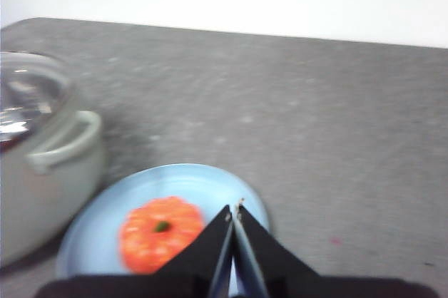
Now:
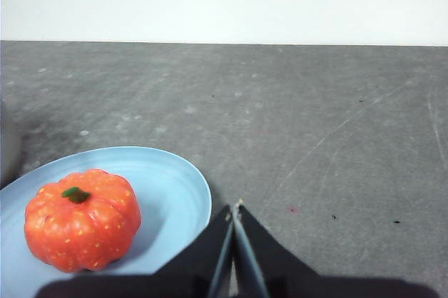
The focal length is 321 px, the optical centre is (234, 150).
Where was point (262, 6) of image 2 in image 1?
[325, 0]
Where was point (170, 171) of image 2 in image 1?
[229, 190]
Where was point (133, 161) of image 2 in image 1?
[198, 177]
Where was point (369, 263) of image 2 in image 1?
out of view
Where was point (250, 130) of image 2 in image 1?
[302, 148]
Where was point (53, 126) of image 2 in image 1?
[127, 128]
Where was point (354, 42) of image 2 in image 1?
[419, 42]
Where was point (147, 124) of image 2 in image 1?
[208, 132]
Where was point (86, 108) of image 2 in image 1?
[155, 110]
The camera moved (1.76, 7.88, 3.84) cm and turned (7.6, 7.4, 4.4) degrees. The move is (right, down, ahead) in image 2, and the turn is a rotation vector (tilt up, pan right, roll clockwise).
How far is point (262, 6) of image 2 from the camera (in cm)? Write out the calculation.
In image 1: (325, 0)
Lens distortion: small
Corrected for the turn = (325, 0) rotated by (-7.6, -7.4, -4.4) degrees = (269, 48)
Shift in y = 48 - 6 = 42 px
Pixels from centre = 48 - 150 = -102 px
Depth = (focal length * move down - pixels from centre * move ahead) / shift = (321 * 7.88 - (-102) * 3.84) / 42 = (2529.48 - (-391.68)) / 42 = 2921.16 / 42 = 69.6 cm
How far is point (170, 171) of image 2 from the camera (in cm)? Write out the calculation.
In image 1: (229, 190)
Lens distortion: small
Corrected for the turn = (229, 190) rotated by (-7.6, -7.4, -4.4) degrees = (191, 237)
Shift in y = 237 - 171 = 66 px
Pixels from centre = 237 - 150 = 87 px
Depth = (focal length * move down - pixels from centre * move ahead) / shift = (321 * 7.88 - 87 * 3.84) / 66 = (2529.48 - 334.08) / 66 = 2195.4 / 66 = 33.3 cm
